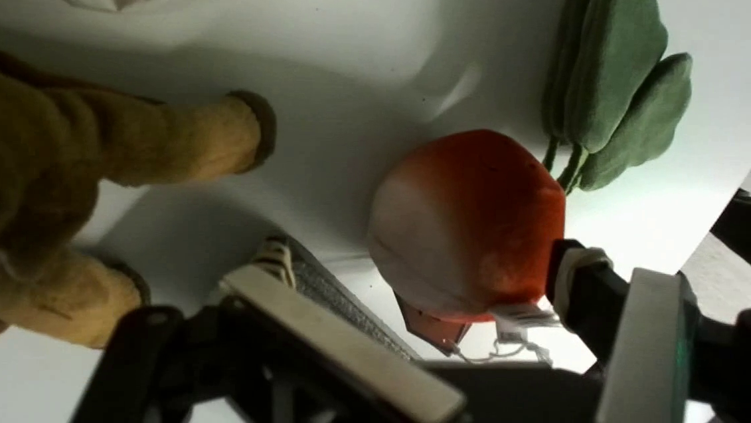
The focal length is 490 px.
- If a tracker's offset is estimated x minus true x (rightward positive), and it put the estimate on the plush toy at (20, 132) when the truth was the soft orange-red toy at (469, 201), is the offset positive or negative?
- Negative.
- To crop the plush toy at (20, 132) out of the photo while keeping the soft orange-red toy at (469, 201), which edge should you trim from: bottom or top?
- Top.
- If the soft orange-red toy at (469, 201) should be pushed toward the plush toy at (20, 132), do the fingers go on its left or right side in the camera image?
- Right.
